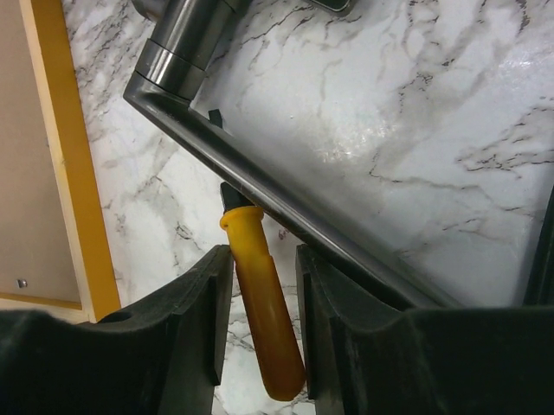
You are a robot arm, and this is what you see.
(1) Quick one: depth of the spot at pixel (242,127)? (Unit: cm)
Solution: 16.5 centimetres
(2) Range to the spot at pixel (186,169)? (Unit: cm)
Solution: 18.9 centimetres
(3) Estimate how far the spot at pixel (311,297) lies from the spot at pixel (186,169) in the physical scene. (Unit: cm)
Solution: 11.7 centimetres
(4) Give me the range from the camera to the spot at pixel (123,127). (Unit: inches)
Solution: 8.4 inches
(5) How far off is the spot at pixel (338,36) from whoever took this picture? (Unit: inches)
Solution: 5.3 inches
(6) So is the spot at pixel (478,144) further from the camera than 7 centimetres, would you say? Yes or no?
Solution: yes
